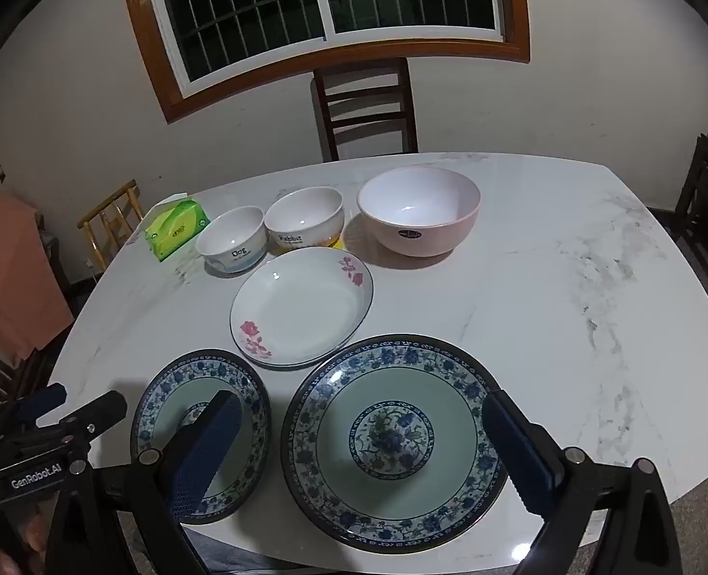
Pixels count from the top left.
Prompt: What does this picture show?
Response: Grippers reach over a white marble-look table set with plates, bowls and a green pack, with chairs and a window behind it.

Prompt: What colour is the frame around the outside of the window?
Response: The outer window frame is brown.

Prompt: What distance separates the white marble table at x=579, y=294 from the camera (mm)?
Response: 293

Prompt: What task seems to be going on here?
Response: The grippers seem to be handling or arranging dishes on the table.

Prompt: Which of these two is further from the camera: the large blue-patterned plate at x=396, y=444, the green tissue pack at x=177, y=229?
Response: green tissue pack

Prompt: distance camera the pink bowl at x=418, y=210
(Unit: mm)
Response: 413

